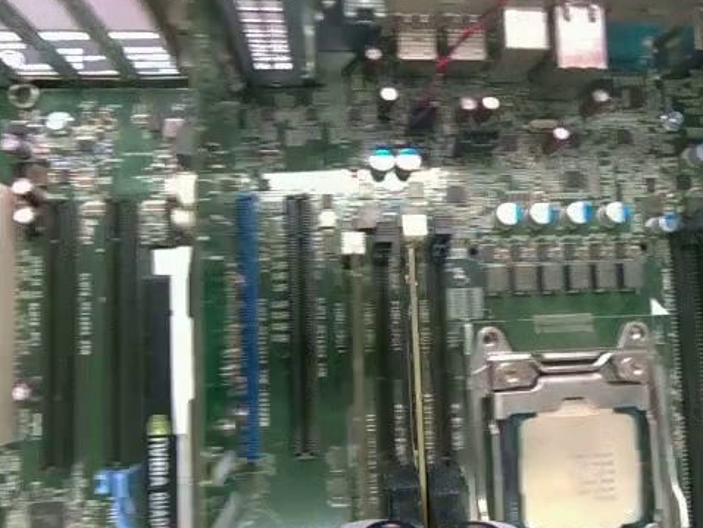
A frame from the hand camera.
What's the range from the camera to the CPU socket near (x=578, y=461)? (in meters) It's 0.199 m away.
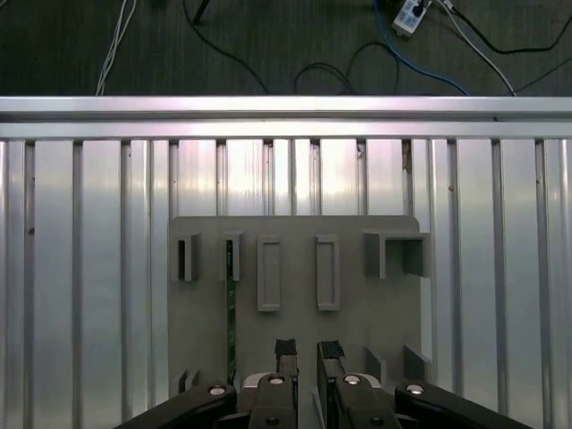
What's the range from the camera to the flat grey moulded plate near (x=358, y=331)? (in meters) It's 0.289 m away.
